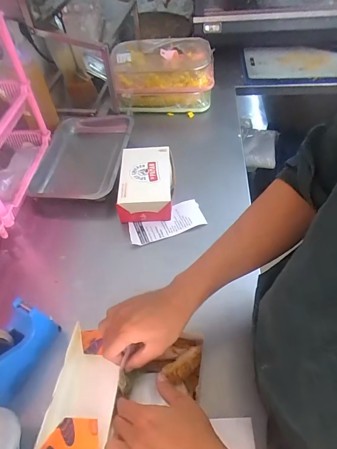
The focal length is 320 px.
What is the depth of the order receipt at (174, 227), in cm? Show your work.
Edge pixels: (129, 237), (201, 210)
Physical size ≈ 16.4 cm
Size in pixels = √((201 − 129)² + (237 − 210)²) = 77 px
Distance = focal length × physical size ÷ size in pixels = 320 × 16.4 ÷ 77 = 68.2 cm
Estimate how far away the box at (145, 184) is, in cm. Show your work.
Edge pixels: (145, 147), (145, 221)
Physical size ≈ 16.8 cm
Size in pixels = 221 − 147 = 74 px
Distance = focal length × physical size ÷ size in pixels = 320 × 16.8 ÷ 74 = 72.6 cm
